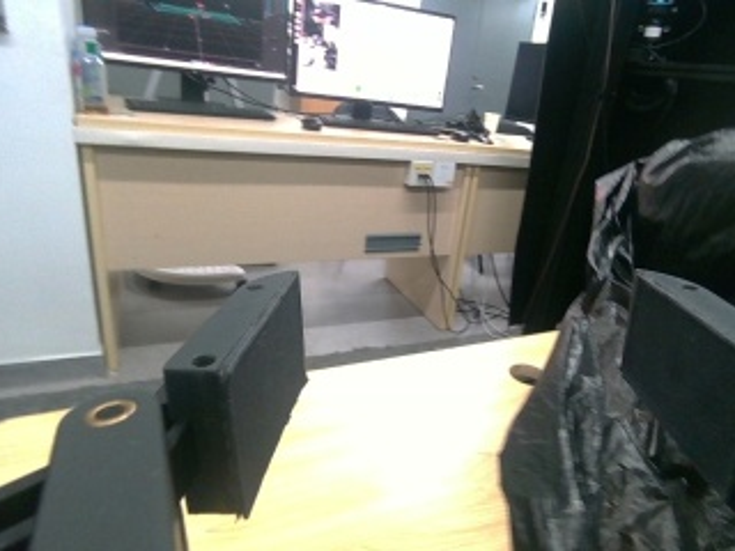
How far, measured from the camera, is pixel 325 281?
233.4 cm

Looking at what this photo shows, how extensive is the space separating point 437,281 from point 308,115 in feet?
2.56

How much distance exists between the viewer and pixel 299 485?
425mm

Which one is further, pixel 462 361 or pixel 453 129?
pixel 453 129

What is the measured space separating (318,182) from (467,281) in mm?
1136

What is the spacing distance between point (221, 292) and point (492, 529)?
6.177 ft

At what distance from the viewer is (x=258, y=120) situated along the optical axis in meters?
1.64

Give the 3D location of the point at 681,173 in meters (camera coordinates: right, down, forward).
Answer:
(0.112, -0.037, 0.168)

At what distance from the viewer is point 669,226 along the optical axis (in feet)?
0.56

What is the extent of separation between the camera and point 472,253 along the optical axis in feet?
6.28

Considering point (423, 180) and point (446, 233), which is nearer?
point (423, 180)

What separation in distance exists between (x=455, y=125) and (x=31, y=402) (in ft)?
5.59

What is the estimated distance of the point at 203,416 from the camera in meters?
0.07

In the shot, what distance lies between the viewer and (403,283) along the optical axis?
2273 millimetres

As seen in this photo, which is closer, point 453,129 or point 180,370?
point 180,370

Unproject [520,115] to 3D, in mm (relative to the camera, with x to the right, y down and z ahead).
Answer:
(749, -784, 2380)

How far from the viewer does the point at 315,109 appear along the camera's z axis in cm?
195.8

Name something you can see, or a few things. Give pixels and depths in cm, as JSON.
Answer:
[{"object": "bag", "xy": [731, 285], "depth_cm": 14.7}]
